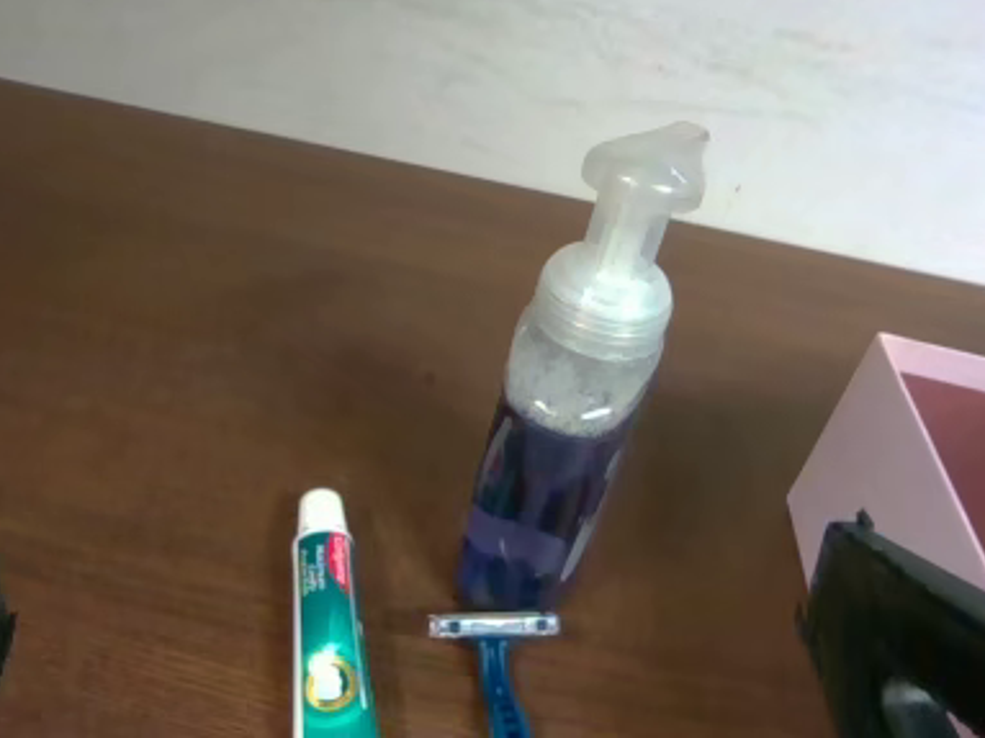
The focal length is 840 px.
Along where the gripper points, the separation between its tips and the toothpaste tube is 133 millimeters.
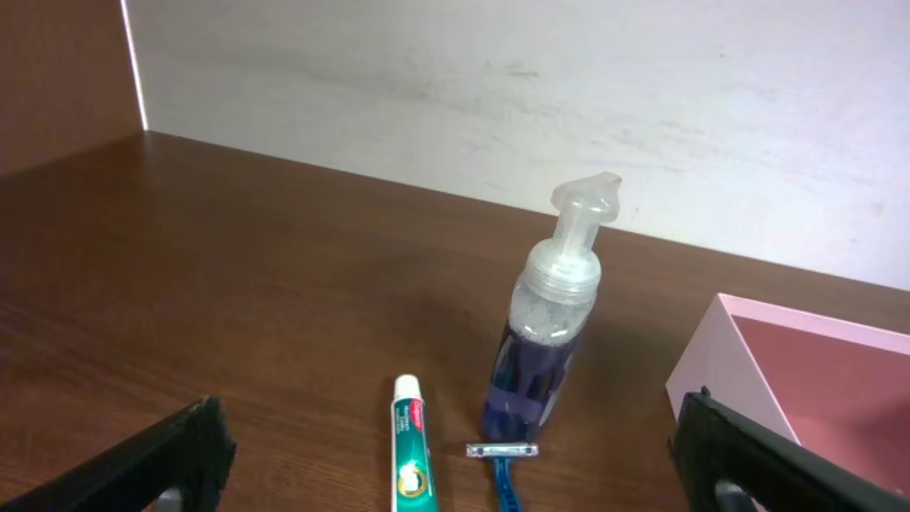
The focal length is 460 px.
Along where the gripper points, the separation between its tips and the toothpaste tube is 105 millimeters.
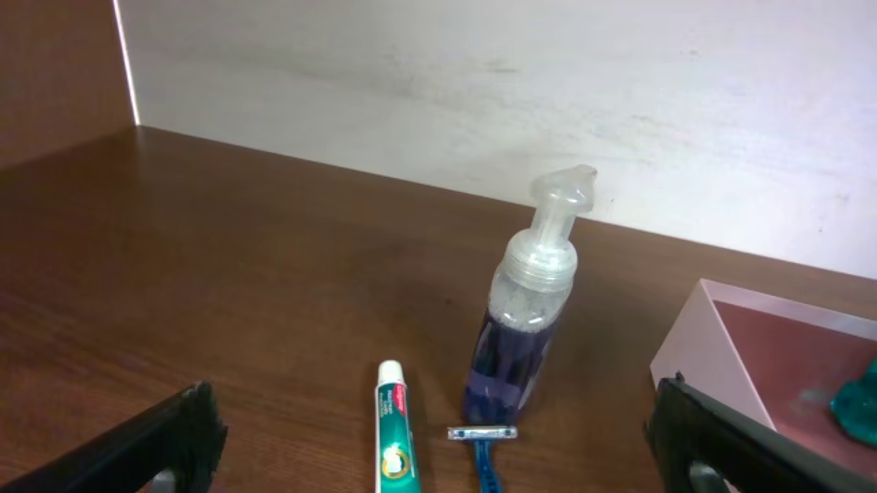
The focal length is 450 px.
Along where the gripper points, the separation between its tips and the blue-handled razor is 133 millimeters.
